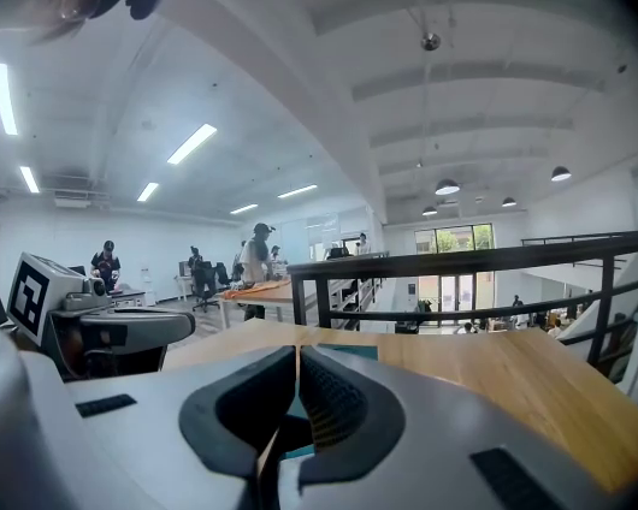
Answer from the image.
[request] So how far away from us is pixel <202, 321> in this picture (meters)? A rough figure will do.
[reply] 3.08 meters
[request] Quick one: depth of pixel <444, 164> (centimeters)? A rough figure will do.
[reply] 441 centimeters
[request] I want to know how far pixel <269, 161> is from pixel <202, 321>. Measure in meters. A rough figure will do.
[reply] 4.25 meters
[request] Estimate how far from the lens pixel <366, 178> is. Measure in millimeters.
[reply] 3532 millimeters
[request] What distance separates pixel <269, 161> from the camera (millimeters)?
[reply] 4514 millimeters
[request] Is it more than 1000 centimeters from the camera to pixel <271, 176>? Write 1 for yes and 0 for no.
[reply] 0
